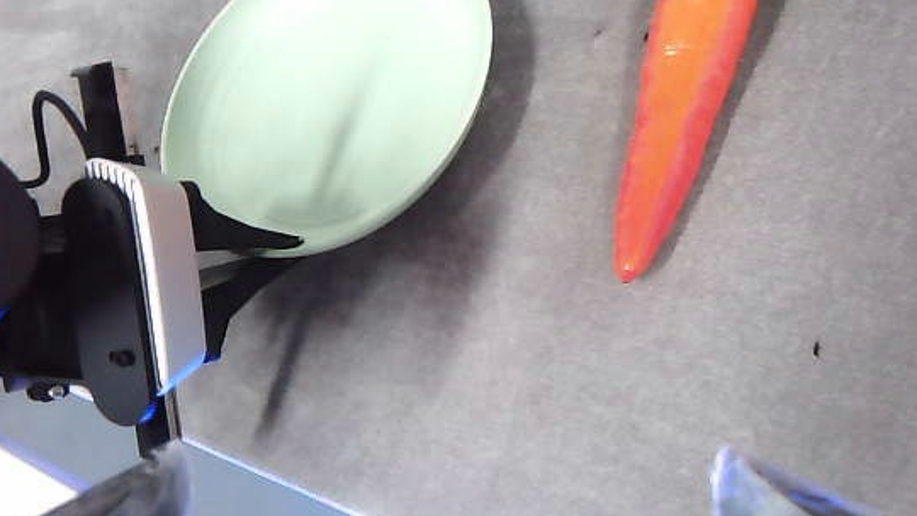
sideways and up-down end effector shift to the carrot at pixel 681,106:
92 millimetres right / 41 millimetres up
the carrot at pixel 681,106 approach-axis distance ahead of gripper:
209 millimetres
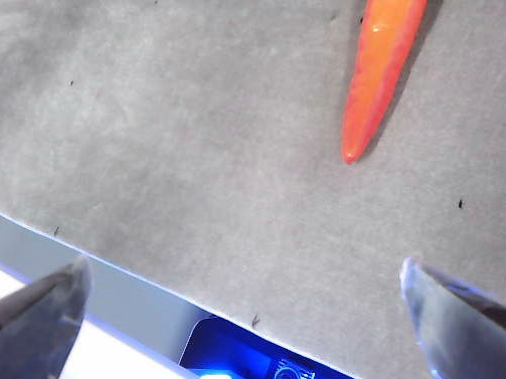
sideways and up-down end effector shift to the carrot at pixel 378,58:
90 millimetres right / 39 millimetres up
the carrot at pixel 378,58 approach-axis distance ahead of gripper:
213 millimetres
